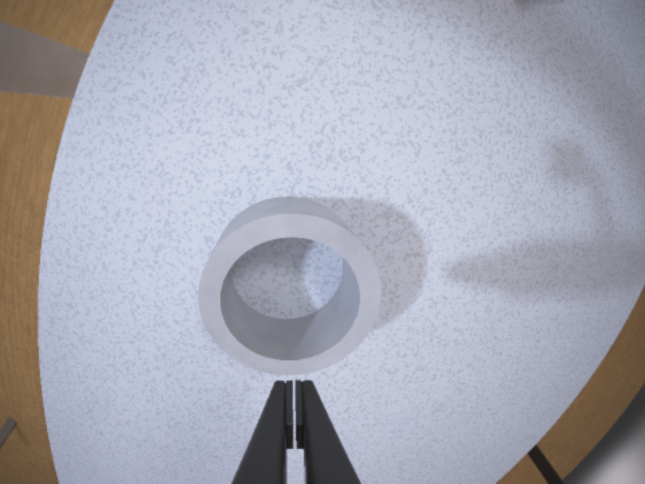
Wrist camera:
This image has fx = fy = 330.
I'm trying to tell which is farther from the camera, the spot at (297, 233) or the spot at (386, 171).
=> The spot at (386, 171)
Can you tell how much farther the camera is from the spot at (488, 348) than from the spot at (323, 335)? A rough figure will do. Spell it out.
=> Seven centimetres
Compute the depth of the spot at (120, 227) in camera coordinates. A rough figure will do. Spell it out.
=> Nineteen centimetres
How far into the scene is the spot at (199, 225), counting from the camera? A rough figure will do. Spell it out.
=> Twenty centimetres
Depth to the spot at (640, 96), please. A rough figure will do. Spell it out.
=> Twenty-two centimetres
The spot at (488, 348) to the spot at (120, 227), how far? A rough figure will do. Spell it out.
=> Thirty-two centimetres
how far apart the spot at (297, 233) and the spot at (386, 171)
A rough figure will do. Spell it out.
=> Eight centimetres
